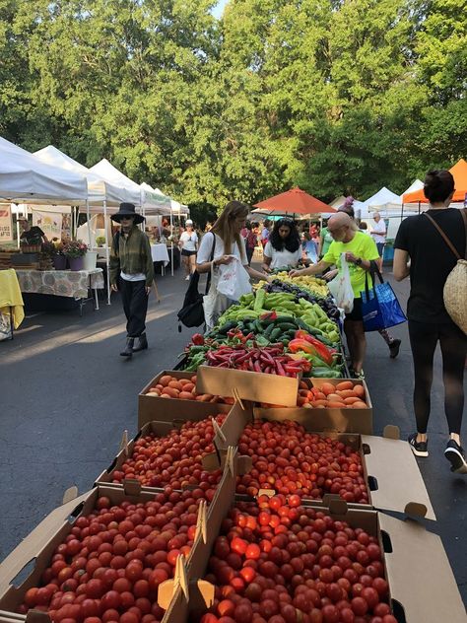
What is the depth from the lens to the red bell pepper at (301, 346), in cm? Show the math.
Edges: (287, 346), (315, 348)
True span parallel to the image plane: about 21.2 cm
Apparent span = sqrt((315 - 287)^2 + (348 - 346)^2) = 28 px
Focal length: about 510 px
Distance from the camera = focal length * true span / apparent span = 510 * 21.2 / 28 = 386.1 cm
